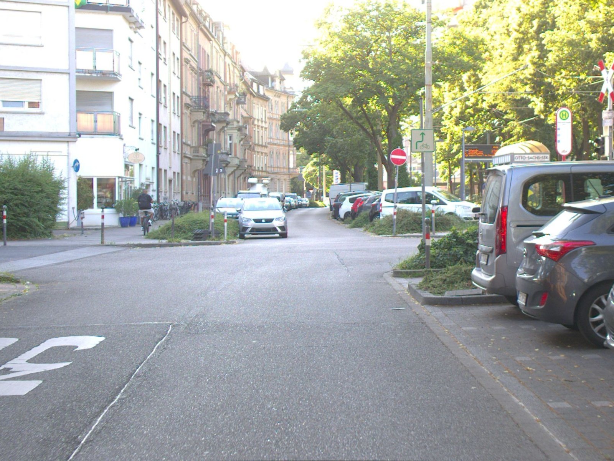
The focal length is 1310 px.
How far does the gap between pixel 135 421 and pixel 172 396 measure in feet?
3.63

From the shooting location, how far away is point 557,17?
69565mm

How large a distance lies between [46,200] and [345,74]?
28.6m

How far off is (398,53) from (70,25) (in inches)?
906

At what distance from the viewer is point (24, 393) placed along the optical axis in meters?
10.4

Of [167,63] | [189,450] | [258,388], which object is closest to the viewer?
[189,450]

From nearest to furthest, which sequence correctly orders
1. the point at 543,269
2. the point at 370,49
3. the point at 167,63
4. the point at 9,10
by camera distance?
1. the point at 543,269
2. the point at 9,10
3. the point at 370,49
4. the point at 167,63

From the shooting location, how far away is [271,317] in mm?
16212

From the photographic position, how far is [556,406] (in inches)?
377

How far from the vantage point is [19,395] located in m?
10.2

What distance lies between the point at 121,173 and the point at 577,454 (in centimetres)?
5488

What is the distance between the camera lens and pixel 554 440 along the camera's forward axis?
335 inches

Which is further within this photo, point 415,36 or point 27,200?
point 415,36

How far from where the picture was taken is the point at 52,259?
29229 mm

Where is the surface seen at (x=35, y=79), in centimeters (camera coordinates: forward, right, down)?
(5700, -1175, -649)

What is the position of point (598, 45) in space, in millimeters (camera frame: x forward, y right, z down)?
(61581, 13676, -8587)

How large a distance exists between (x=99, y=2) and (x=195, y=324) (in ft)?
161

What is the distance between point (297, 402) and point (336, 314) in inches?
257

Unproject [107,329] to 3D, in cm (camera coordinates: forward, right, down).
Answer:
(1490, -226, 111)

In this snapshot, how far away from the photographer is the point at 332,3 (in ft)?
230

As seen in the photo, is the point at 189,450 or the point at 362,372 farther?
the point at 362,372

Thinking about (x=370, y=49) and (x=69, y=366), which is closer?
(x=69, y=366)

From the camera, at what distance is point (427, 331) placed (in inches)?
572
